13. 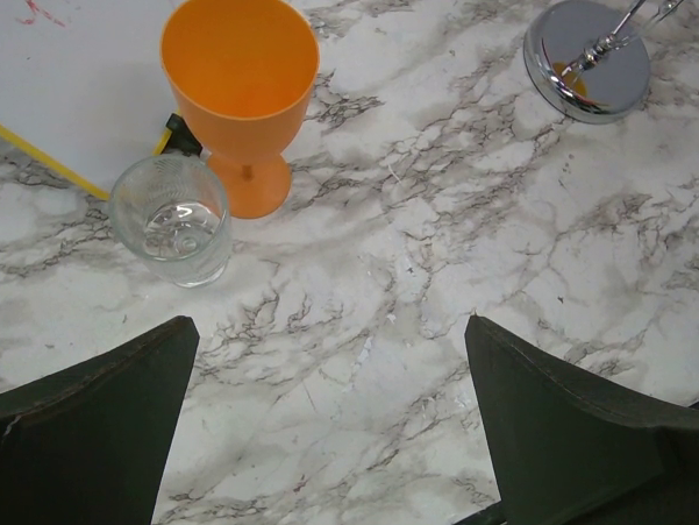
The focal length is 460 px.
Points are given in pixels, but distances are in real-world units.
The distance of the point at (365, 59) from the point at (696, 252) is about 41 centimeters.
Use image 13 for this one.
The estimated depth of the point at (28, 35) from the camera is 28 centimeters.
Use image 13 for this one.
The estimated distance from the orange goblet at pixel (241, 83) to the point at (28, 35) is 13 centimeters.
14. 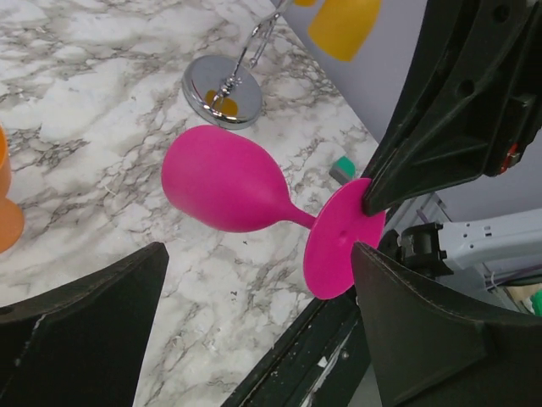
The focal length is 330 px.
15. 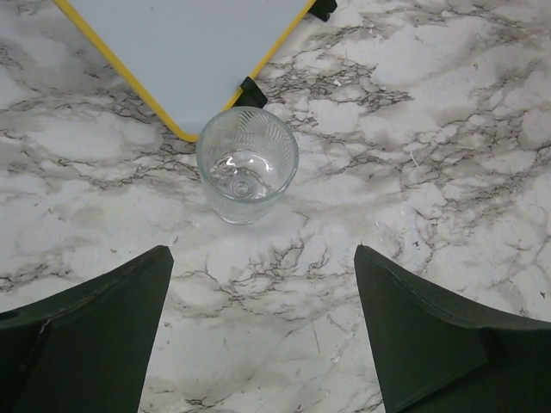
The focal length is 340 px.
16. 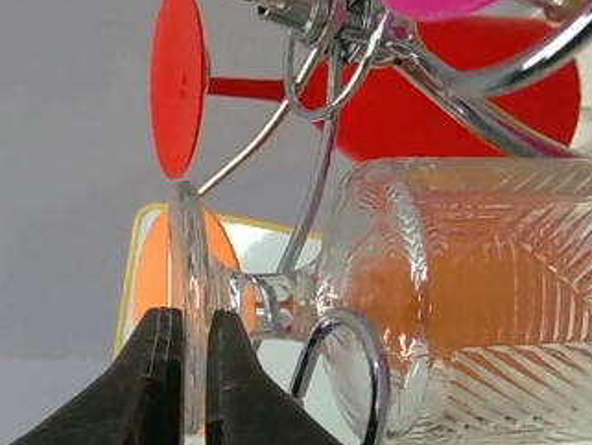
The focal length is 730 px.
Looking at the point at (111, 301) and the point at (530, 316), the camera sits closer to the point at (530, 316).
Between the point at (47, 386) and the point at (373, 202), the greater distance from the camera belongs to the point at (47, 386).
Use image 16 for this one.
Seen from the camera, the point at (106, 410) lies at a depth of 9 centimeters.
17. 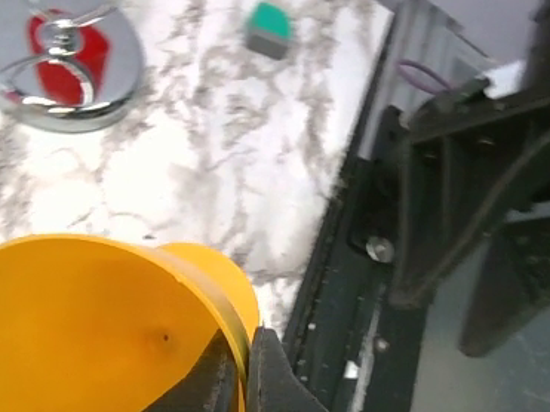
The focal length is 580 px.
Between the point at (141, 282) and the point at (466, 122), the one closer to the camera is the point at (141, 282).
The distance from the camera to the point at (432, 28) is 79 centimeters.
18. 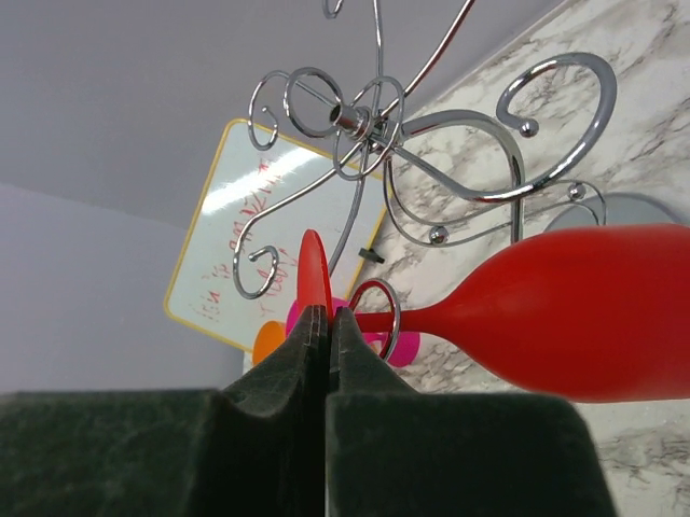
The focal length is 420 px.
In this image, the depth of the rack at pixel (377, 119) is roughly 21 centimeters.
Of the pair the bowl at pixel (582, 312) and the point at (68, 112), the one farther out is the point at (68, 112).
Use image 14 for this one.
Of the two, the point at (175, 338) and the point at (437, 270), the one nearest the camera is the point at (175, 338).
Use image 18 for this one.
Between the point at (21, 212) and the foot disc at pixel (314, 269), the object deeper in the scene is the point at (21, 212).
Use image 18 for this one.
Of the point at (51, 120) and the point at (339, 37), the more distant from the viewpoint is the point at (51, 120).
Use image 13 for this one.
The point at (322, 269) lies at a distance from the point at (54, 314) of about 21 centimeters.
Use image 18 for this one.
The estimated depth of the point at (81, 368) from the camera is 80 centimeters.
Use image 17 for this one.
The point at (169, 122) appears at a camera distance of 53 centimeters.
